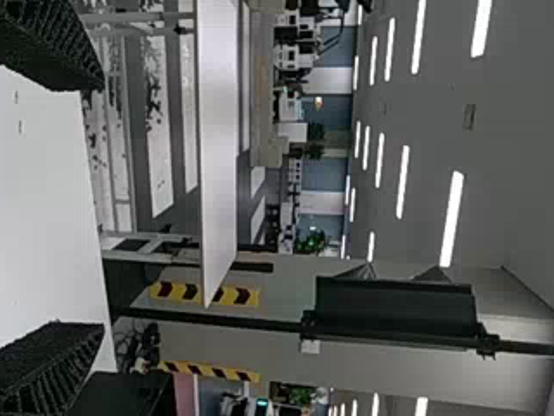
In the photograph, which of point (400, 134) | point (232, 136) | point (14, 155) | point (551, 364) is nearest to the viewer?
point (14, 155)

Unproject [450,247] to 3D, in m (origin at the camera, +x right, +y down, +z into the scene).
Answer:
(1.912, 0.432, 4.299)

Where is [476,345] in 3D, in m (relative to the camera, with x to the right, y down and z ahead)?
(0.856, 0.594, 1.679)

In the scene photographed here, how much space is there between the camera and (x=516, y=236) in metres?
3.068

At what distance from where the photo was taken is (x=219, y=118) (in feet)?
4.863

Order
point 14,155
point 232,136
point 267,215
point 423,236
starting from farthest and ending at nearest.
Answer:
point 267,215 > point 423,236 > point 232,136 > point 14,155

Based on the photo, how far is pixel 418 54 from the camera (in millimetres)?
5877

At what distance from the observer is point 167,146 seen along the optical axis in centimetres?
284.4

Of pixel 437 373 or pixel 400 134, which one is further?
pixel 400 134

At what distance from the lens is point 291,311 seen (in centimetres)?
262.9

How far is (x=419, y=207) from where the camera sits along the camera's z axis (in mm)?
5556

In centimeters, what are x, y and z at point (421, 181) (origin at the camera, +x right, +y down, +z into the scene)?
(204.1, -38.3, 550.5)

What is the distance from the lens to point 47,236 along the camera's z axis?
1.703 ft

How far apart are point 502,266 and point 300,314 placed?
1822 millimetres

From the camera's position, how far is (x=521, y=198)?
3033 mm

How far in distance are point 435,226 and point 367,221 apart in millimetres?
4261

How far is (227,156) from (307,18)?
8735 millimetres

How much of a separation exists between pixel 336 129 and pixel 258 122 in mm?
6220

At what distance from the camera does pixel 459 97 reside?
4336 mm

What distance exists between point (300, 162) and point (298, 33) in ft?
15.516

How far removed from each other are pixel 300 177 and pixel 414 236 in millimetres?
6887

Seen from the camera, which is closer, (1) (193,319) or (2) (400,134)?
(1) (193,319)

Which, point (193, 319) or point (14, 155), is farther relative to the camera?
point (193, 319)
